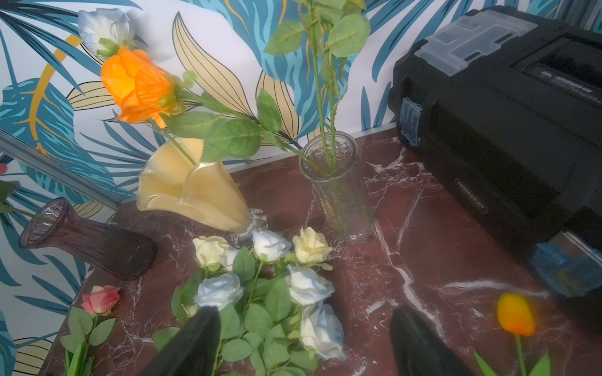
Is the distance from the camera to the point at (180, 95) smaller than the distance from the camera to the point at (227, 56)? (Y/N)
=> Y
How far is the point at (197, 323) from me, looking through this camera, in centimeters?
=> 8.3 cm
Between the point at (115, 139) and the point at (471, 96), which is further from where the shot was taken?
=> the point at (115, 139)
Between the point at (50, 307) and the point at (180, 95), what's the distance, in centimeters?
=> 76.1 cm
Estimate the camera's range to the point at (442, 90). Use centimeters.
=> 32.3 cm
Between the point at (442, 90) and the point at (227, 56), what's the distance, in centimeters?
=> 38.3 cm
